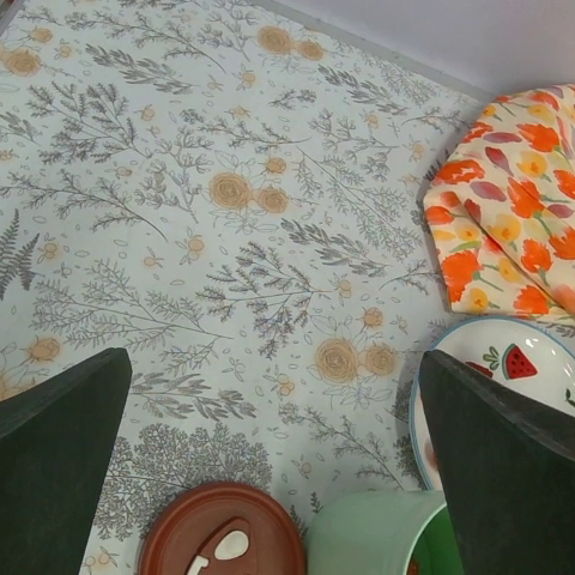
whats the distance gripper tips -> the plate at (536, 356)
(Unit: centimetres) 42.0
whats the distance gripper tips -> the dark red lid at (197, 533)
(Unit: centimetres) 25.7
